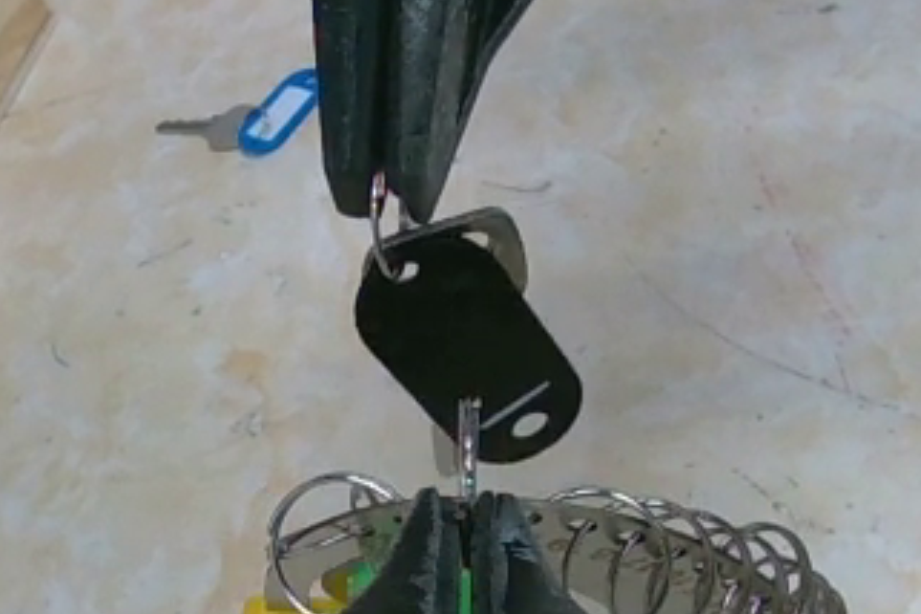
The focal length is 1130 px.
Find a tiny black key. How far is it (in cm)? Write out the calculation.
Position in the image: (446, 322)
Opposite edges: (414, 395), (523, 297)
Span in pixels = sqrt((523 - 414)^2 + (395 - 297)^2) = 147 px
Real span ≈ 2.1 cm
Depth = focal length * real span / span in pixels = 1130 * 2.1 / 147 = 16.1 cm
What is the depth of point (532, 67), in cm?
42.5
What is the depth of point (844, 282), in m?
0.326
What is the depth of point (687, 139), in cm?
37.8
